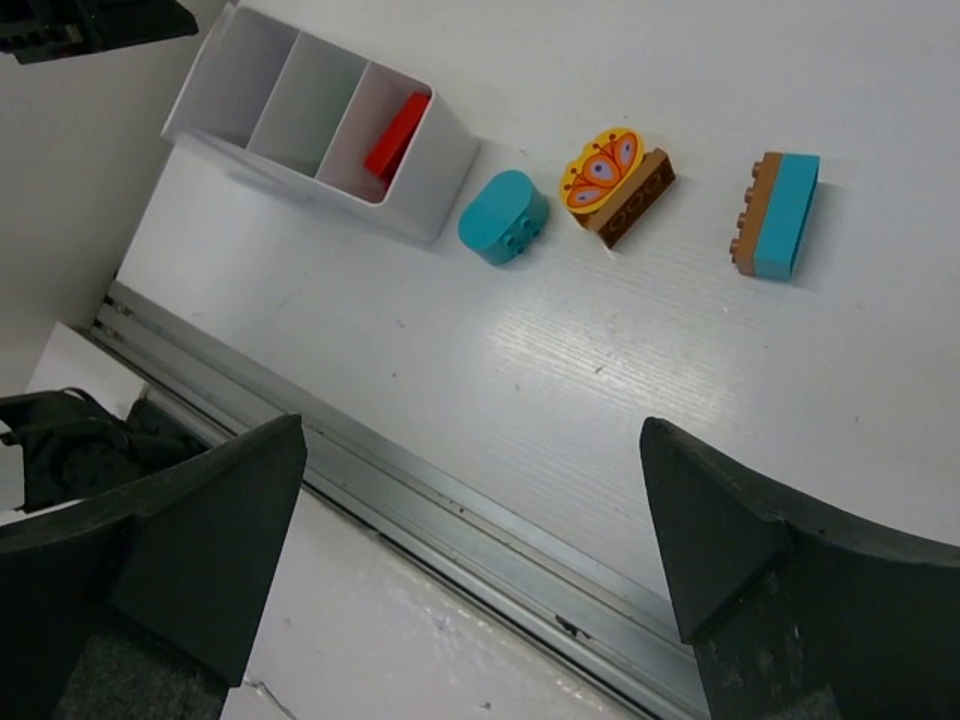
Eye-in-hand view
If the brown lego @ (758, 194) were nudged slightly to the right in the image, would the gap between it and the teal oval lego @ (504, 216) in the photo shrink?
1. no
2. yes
1.
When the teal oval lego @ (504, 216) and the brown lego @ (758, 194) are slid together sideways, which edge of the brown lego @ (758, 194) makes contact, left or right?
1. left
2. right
1.
